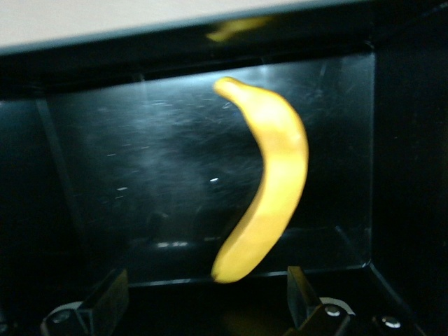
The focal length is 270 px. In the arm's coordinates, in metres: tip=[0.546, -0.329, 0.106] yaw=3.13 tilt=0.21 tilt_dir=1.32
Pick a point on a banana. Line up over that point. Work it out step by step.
Banana: pixel (269, 175)
Where the gripper would land: (221, 201)
Gap right in the image ≈ 0.040 m
Gap up in the image ≈ 0.045 m
Image right, in the arm's axes = (cos(yaw), sin(yaw)) = (cos(3.13), sin(3.13)) = (-1.000, 0.012)
Image up, in the arm's axes = (-sin(yaw), cos(yaw)) = (-0.012, -1.000)
Move = gap right × image right + gap up × image up = 0.040 × (-1.000, 0.012) + 0.045 × (-0.012, -1.000) = (-0.041, -0.045) m
New position = tip + move = (0.546, -0.329) + (-0.041, -0.045) = (0.505, -0.374) m
Length of the move = √((-0.041)² + (-0.045)²) = 0.061 m
Lined up already (within 0.02 m)? 0.061 ≥ 0.02, so no
